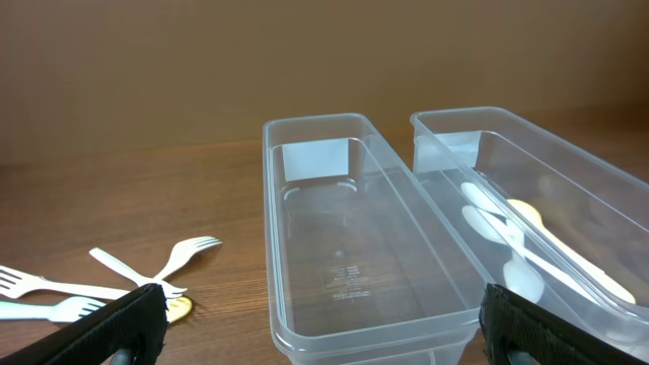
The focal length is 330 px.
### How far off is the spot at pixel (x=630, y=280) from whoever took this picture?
30.6 cm

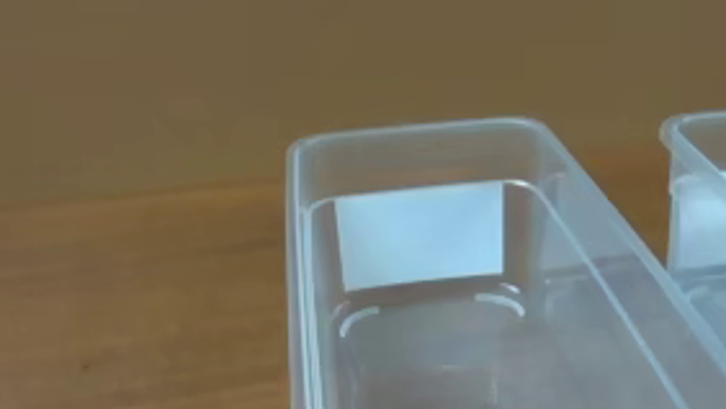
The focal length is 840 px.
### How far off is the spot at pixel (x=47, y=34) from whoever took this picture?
57.2 cm

